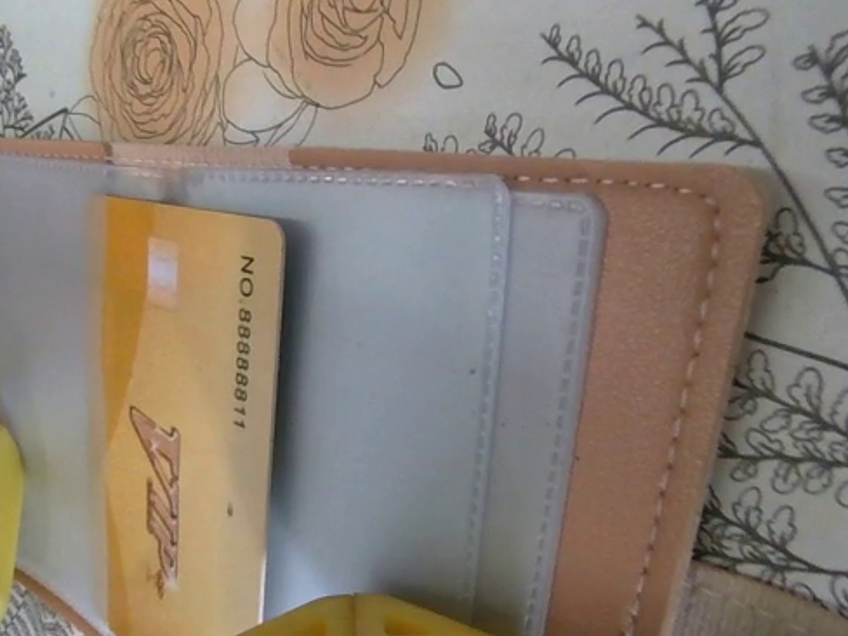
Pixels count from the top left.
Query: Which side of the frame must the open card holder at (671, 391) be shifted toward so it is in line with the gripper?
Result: Left
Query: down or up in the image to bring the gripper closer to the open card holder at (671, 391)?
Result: Up
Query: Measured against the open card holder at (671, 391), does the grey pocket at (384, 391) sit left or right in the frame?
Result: Left
